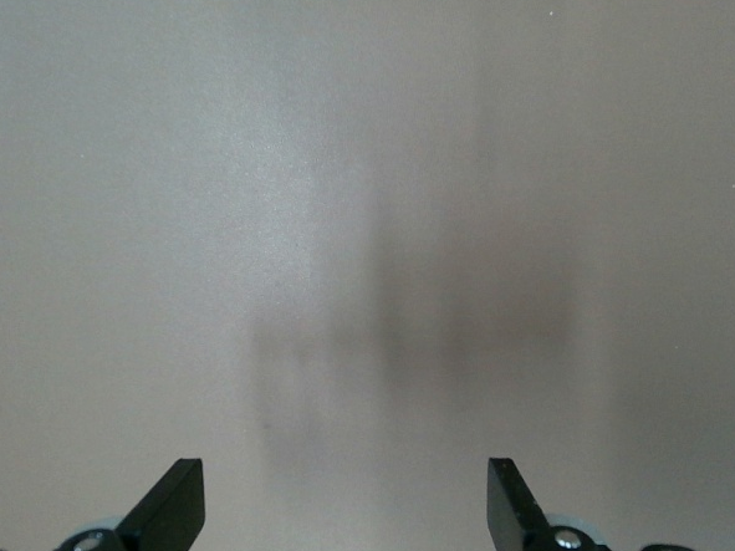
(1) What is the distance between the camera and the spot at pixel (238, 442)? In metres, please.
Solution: 0.251
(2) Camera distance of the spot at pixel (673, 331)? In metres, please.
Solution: 0.249
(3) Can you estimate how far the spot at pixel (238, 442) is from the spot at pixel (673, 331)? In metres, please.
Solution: 0.237
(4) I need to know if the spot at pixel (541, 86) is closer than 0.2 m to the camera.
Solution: no
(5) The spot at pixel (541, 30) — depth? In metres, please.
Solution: 0.236
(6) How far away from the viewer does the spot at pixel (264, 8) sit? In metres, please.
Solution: 0.233
